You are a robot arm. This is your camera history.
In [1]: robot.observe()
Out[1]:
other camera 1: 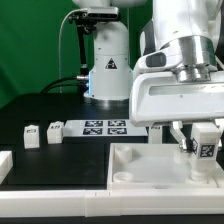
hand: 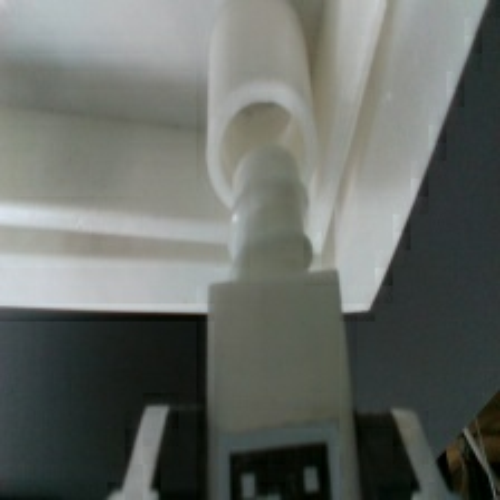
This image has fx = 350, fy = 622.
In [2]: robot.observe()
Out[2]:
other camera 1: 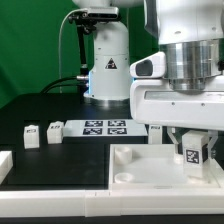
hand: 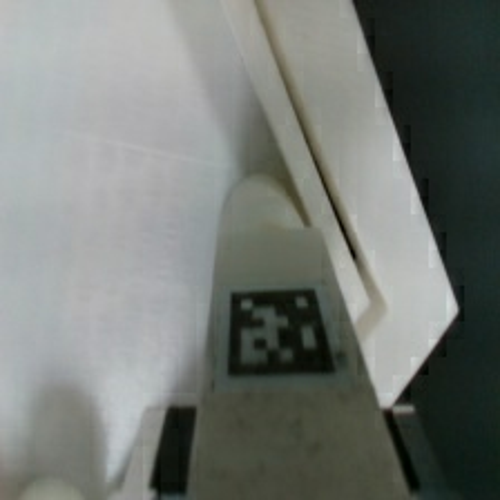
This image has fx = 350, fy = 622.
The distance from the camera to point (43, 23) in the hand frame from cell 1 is eleven centimetres.
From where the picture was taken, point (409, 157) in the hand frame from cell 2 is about fourteen centimetres away.
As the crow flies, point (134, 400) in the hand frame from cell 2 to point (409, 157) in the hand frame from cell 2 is twelve centimetres.
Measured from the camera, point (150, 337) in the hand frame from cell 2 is fourteen centimetres away.
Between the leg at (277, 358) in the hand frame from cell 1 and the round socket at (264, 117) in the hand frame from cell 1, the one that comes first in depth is the leg.
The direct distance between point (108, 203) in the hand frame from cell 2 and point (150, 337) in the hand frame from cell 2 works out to three centimetres.
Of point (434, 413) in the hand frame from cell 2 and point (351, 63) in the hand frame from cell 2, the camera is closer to point (351, 63) in the hand frame from cell 2.
